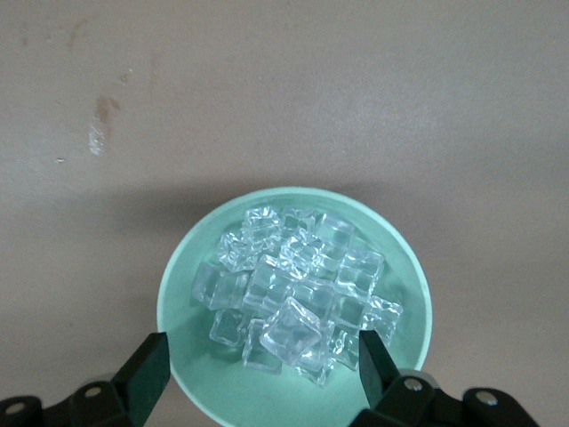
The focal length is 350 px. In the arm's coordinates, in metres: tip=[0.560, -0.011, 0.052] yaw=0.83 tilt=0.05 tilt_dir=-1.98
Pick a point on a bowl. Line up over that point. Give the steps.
Bowl: pixel (237, 395)
Going straight down, the gripper lands at: (270, 310)
Offset right in the image ≈ -0.018 m
Offset up in the image ≈ -0.046 m
Image right, in the arm's axes = (cos(yaw), sin(yaw)) = (cos(0.83), sin(0.83)) = (0.675, 0.738)
Image up, in the arm's axes = (-sin(yaw), cos(yaw)) = (-0.738, 0.675)
Move = offset right · image right + offset up · image up = -0.018 · (0.675, 0.738) + (-0.046) · (-0.738, 0.675) = (0.022, -0.044) m
Target = tip + move = (0.560, -0.011) + (0.022, -0.044) = (0.582, -0.055) m
Length of the move = √(0.022² + (-0.044)²) = 0.049 m
Lined up before the move (within 0.02 m)? 0.049 ≥ 0.02, so no
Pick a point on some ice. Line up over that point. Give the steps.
Ice: pixel (291, 329)
Going straight down, the gripper lands at: (270, 310)
Offset right in the image ≈ 0.012 m
Offset up in the image ≈ -0.012 m
Image right, in the arm's axes = (cos(yaw), sin(yaw)) = (cos(0.83), sin(0.83)) = (0.675, 0.738)
Image up, in the arm's axes = (-sin(yaw), cos(yaw)) = (-0.738, 0.675)
Move = offset right · image right + offset up · image up = 0.012 · (0.675, 0.738) + (-0.012) · (-0.738, 0.675) = (0.017, 0.001) m
Target = tip + move = (0.560, -0.011) + (0.017, 0.001) = (0.577, -0.010) m
Length of the move = √(0.017² + 0.001²) = 0.017 m
Lined up before the move (within 0.02 m)? 0.017 < 0.02, so yes
